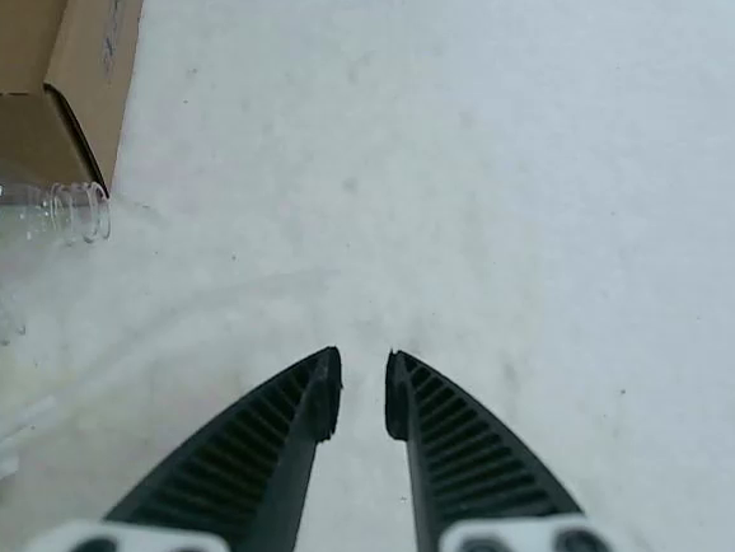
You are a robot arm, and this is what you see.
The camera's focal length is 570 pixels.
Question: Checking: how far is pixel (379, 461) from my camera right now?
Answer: roughly 215 millimeters

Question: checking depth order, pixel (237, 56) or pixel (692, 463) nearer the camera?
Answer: pixel (692, 463)

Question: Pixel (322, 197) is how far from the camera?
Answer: roughly 264 millimeters

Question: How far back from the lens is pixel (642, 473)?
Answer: roughly 227 millimeters

